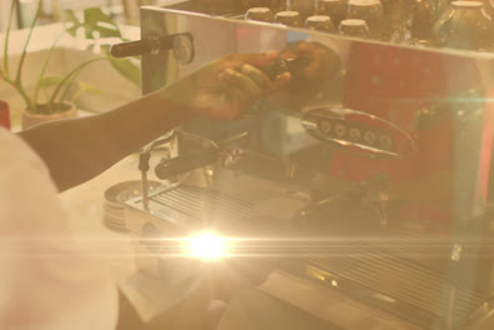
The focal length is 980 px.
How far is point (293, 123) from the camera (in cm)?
162.2
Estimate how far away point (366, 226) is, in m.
1.593
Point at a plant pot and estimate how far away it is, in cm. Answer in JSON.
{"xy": [46, 118], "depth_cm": 251.6}
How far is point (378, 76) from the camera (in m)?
1.492
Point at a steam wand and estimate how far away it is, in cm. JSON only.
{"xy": [146, 165], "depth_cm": 179.6}
